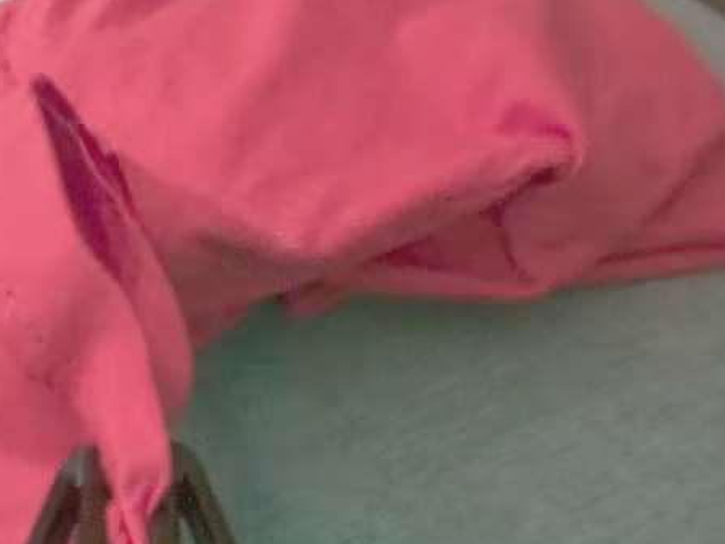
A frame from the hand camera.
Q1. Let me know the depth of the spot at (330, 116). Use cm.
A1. The spot at (330, 116) sits about 18.1 centimeters away.

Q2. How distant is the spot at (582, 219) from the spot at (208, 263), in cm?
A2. I'd say 7.2 centimeters.

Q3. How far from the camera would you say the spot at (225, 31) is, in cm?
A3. I'd estimate 19.5 centimeters.

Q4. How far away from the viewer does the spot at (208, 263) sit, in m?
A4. Around 0.153 meters.

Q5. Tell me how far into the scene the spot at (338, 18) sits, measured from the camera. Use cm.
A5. Its depth is about 19.4 centimeters.

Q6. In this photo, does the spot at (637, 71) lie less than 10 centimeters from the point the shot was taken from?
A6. nope

